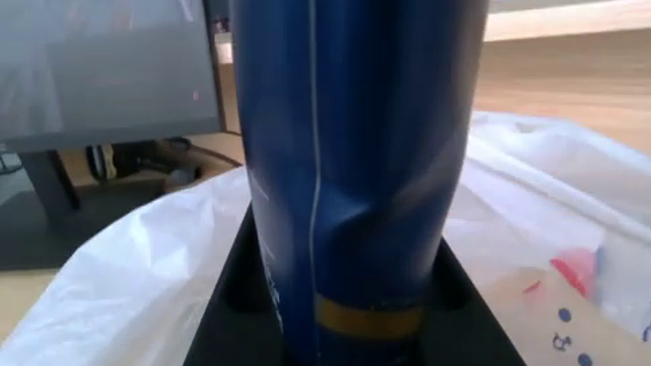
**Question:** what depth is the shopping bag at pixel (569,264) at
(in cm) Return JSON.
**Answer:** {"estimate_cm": 22.3}

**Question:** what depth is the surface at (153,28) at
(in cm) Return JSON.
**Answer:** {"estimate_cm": 37.6}

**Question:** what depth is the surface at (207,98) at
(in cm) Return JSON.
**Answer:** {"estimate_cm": 37.9}

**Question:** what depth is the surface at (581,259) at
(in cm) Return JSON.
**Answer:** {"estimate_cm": 21.9}

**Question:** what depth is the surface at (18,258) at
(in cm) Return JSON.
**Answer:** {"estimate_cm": 40.9}

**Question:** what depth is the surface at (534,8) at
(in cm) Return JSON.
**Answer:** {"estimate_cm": 27.7}

